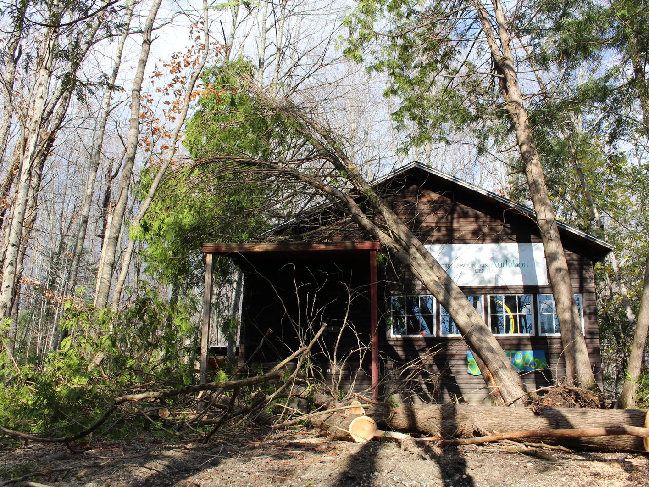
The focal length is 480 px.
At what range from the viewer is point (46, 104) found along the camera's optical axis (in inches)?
429

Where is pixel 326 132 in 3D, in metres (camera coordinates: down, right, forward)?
(-2.27, 0.04, 9.93)

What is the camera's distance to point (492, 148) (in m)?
12.8

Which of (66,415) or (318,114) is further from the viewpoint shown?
(318,114)

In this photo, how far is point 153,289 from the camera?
829cm

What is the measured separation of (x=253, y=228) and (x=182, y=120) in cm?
499

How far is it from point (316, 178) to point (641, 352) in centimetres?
669

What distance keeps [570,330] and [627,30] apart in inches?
264

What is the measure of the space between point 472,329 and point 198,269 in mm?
6600

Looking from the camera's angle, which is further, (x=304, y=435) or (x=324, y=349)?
(x=324, y=349)

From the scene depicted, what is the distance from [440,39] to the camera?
440 inches

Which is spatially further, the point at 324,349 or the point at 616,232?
the point at 616,232

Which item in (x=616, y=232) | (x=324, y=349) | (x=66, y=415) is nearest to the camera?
(x=66, y=415)

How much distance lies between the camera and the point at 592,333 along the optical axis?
10.5 meters

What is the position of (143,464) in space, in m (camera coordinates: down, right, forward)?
(2.12, -1.73, 4.68)

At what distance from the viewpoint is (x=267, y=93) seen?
10068 mm

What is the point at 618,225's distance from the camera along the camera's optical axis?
56.1 feet

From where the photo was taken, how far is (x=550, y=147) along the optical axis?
1344 cm

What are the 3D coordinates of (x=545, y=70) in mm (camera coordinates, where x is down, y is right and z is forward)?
(-4274, 5465, 11808)

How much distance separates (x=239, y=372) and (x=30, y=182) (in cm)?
578

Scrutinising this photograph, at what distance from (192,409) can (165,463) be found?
1.76 meters

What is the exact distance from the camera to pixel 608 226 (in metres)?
18.4

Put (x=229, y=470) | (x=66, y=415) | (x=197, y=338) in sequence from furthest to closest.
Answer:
1. (x=197, y=338)
2. (x=66, y=415)
3. (x=229, y=470)
